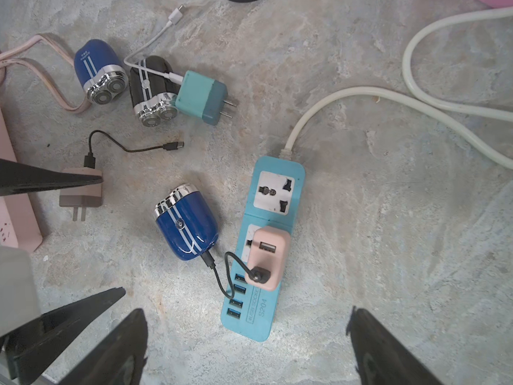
Query: Can you confirm the jaws are lined up with the plug located at (x=271, y=240) to within 0.7 inches?
A: No
B: Yes
Result: A
Query: In this picture, the pink power strip located at (x=12, y=209) is left of the gripper or right?
A: left
B: right
Result: A
Query: Along the tool's pointing axis, how far past the tip is the plug located at (x=271, y=240)?
A: 3 inches
B: 5 inches
Result: A
Query: What is the projected distance from the fingertips to the pink power strip located at (x=12, y=209) along the approach direction?
A: 4 inches
B: 8 inches
Result: B
